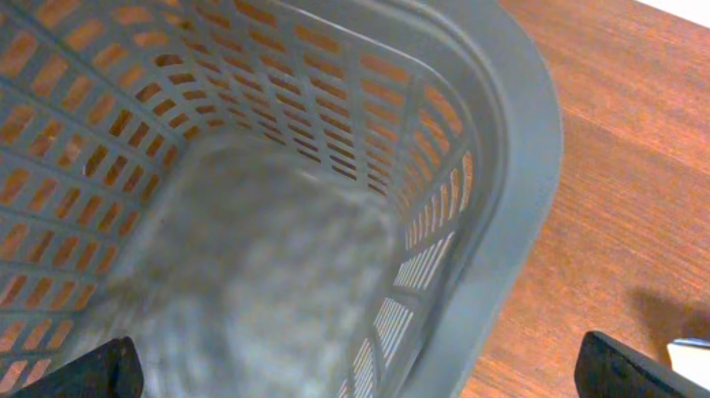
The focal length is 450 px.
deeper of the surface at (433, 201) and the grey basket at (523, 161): the surface at (433, 201)
